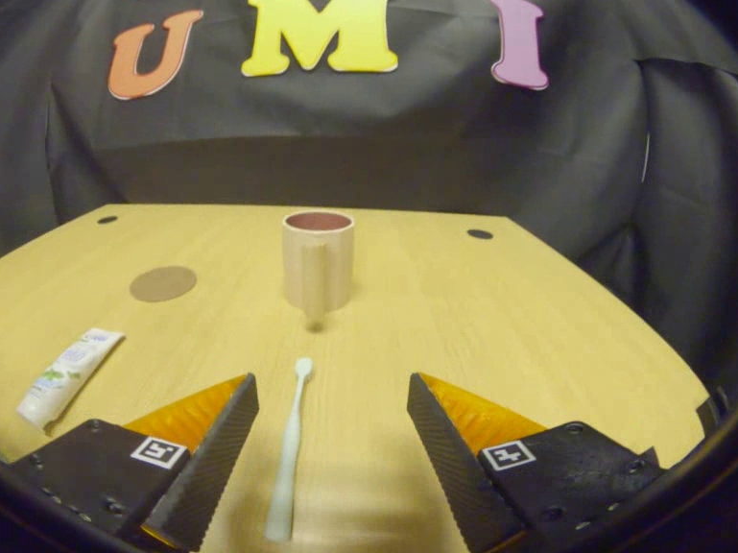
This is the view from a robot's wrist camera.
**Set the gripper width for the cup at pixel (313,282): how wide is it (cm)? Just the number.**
7.0

